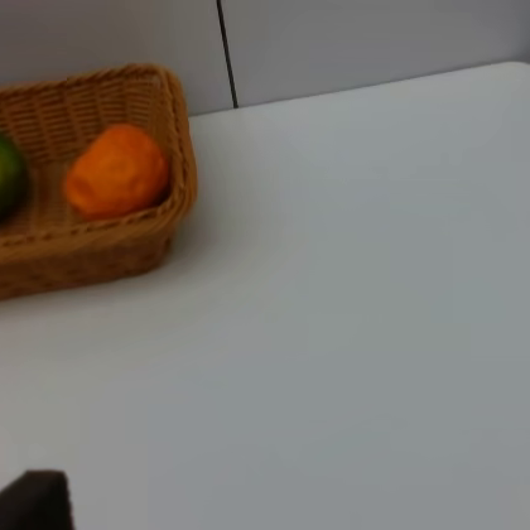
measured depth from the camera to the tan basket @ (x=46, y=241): 0.48 m
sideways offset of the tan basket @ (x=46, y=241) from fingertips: 0.17 m to the left
